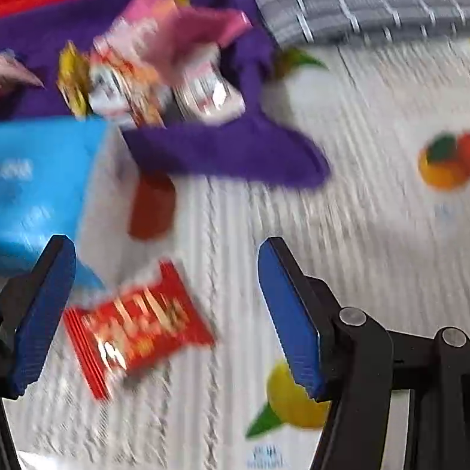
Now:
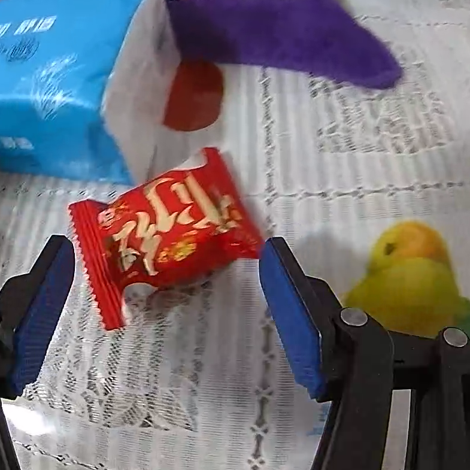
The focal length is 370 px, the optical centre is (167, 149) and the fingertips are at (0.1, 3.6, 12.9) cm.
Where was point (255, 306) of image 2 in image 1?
[203, 379]
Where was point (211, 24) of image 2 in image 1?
[162, 147]
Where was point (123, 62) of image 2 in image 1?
[89, 207]
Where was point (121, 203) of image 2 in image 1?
[98, 311]
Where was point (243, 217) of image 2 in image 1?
[191, 316]
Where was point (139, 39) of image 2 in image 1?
[101, 179]
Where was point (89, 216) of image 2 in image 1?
[76, 319]
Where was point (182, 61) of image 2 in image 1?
[141, 174]
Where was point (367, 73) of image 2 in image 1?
[298, 177]
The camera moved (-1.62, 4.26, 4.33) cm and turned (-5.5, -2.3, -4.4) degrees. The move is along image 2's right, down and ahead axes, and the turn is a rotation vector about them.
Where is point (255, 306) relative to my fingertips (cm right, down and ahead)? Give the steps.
Match in image 1: (203, 379)
Lens distortion: too large to triangulate
Depth ≈ 12.5 cm
Right of the camera ≈ 3.2 cm
Down from the camera ≈ 5.8 cm
Offset = (right, down, depth) - fingertips = (3.2, 5.8, 12.5) - (0.1, 3.6, 12.9) = (3.1, 2.2, -0.4) cm
Between the fingers? no
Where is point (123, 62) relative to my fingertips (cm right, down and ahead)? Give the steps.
Match in image 1: (89, 207)
Lens distortion: small
Corrected for the turn = (89, 207) rotated by (5.5, 2.3, 4.4) degrees = (102, 165)
Parallax in y = 165 - 62 = 103 px
Pixels from centre = 165 - 149 = 16 px
Depth = (focal length × move down - pixels from centre × move ahead) / parallax = (370 × 4.26 - 16 × 4.33) / 103 = (1576.2 - 69.28) / 103 = 1506.92 / 103 = 14.6 cm
Right of the camera = (x - centre x) × depth / focal length = (123 - 167) × 14.6 / 370 = -1.7 cm
Down from the camera = (y - centre y) × depth / focal length = (62 - 149) × 14.6 / 370 = -3.4 cm
Offset = (right, down, depth) - fingertips = (-1.7, -3.4, 14.6) - (0.1, 3.6, 12.9) = (-1.8, -7.0, 1.7) cm
Between the fingers? no
